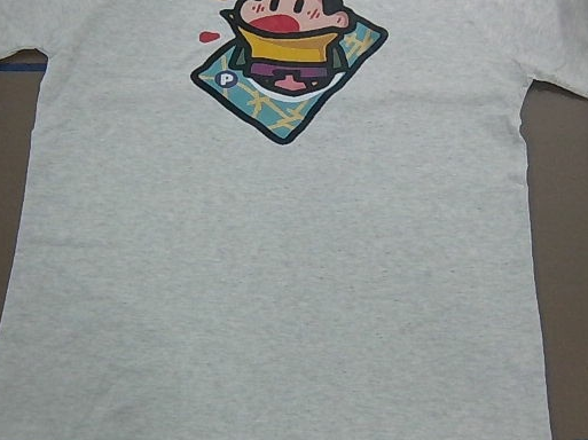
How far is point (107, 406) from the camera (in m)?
0.765
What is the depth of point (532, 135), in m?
0.869
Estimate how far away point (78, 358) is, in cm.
78.4
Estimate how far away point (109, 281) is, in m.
0.809
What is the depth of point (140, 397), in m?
0.767
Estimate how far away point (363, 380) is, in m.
0.777
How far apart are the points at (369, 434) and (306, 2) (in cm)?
47.8
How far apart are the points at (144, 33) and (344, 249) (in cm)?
33.4
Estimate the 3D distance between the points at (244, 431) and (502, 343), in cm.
26.5
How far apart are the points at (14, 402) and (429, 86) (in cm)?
53.3
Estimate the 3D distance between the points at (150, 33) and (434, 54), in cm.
32.2
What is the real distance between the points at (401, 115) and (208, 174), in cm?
22.0
